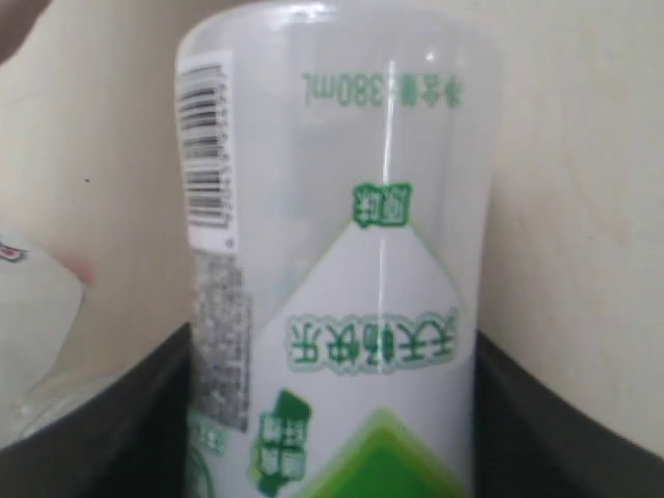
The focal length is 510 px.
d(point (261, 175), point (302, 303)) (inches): 0.8
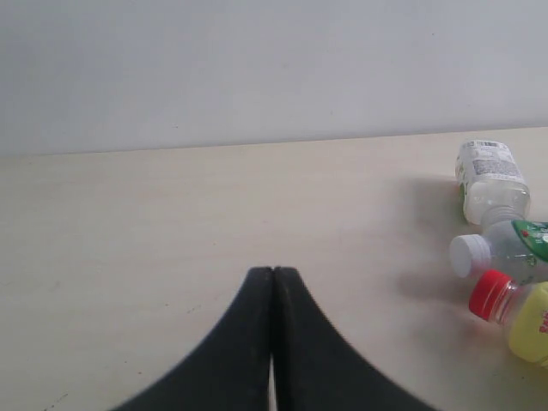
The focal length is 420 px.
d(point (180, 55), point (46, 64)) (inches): 7.3
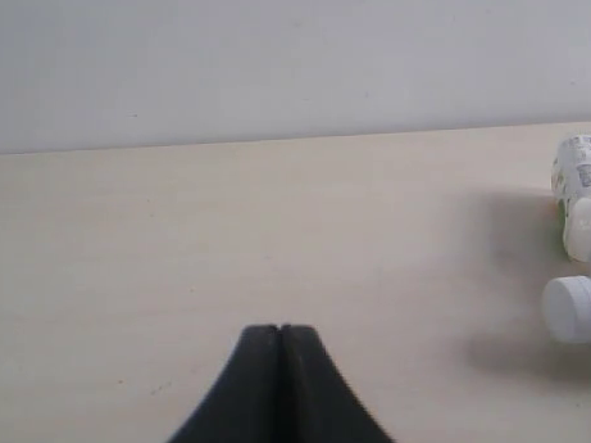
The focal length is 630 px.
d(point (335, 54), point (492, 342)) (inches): 14.6
